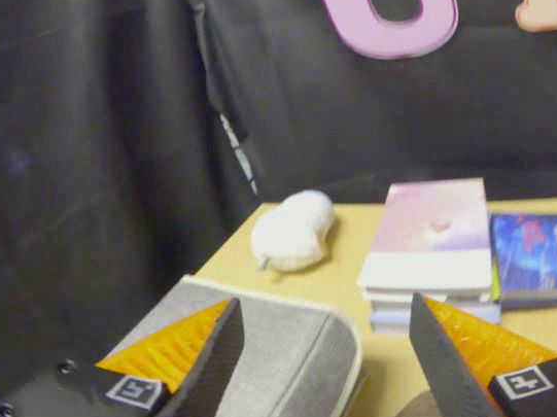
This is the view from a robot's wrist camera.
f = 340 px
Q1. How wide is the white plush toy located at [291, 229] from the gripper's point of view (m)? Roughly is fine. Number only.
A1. 0.16

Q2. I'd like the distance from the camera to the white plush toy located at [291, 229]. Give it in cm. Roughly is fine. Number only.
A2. 57

